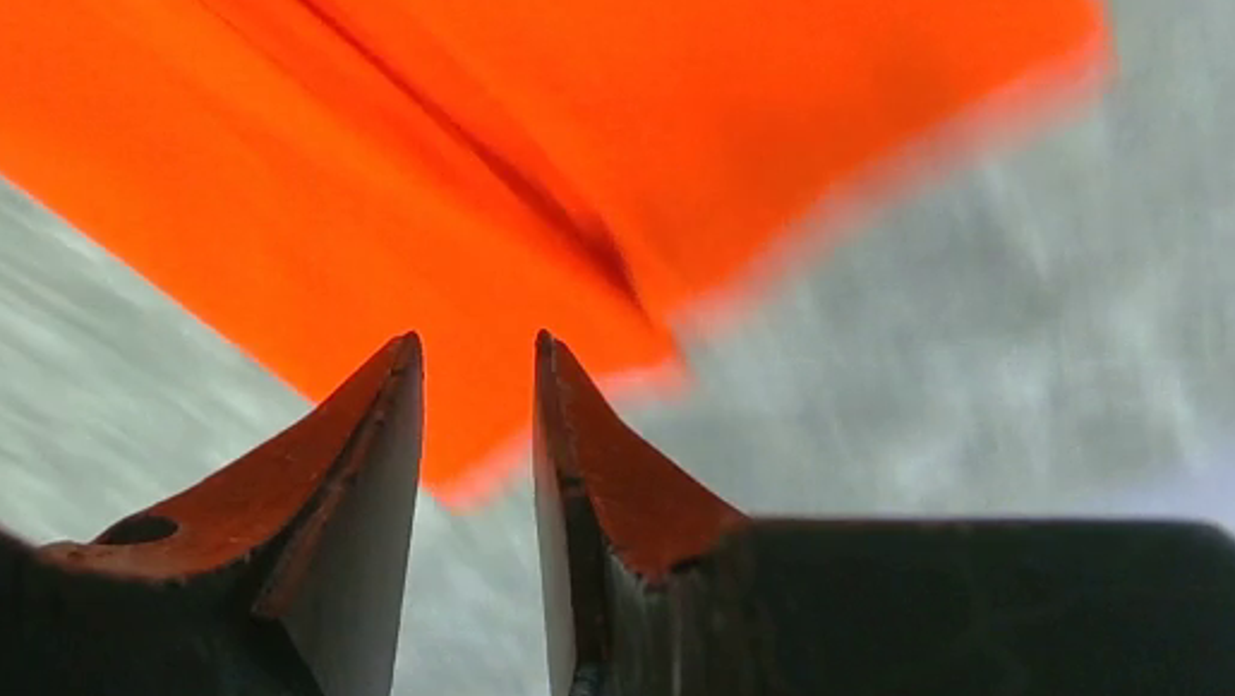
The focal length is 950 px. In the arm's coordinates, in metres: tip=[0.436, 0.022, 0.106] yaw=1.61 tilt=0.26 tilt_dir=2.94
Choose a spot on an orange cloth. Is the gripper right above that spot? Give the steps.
Orange cloth: at (459, 8)
Going straight down, the gripper lands at: (464, 96)
Gap right in the image ≈ -0.001 m
Gap up in the image ≈ 0.022 m
Image right, in the arm's axes = (cos(yaw), sin(yaw)) = (cos(1.61), sin(1.61)) = (-0.039, 0.999)
Image up, in the arm's axes = (-sin(yaw), cos(yaw)) = (-0.999, -0.039)
Move = gap right * image right + gap up * image up = -0.001 * (-0.039, 0.999) + 0.022 * (-0.999, -0.039) = (-0.022, -0.002) m
Target = tip + move = (0.436, 0.022) + (-0.022, -0.002) = (0.414, 0.020) m
Distance to move = sqrt((-0.022)^2 + (-0.002)^2) = 0.022 m
Lined up (within 0.02 m)? 0.022 >= 0.02, so no
